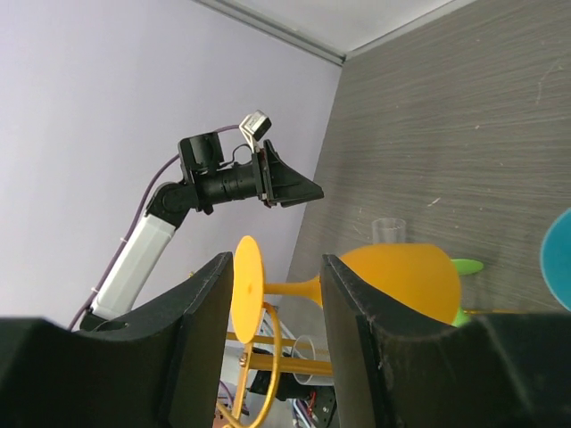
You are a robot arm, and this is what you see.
- the point at (x=350, y=97) depth (from camera): 85 centimetres.
- measured depth of the point at (x=498, y=80): 49 centimetres.
- distant one of the point at (x=381, y=260), the point at (x=359, y=197): The point at (x=359, y=197).
- the point at (x=431, y=283) vs the point at (x=156, y=139) closest: The point at (x=431, y=283).
- the point at (x=105, y=68) camera distance: 77 centimetres.
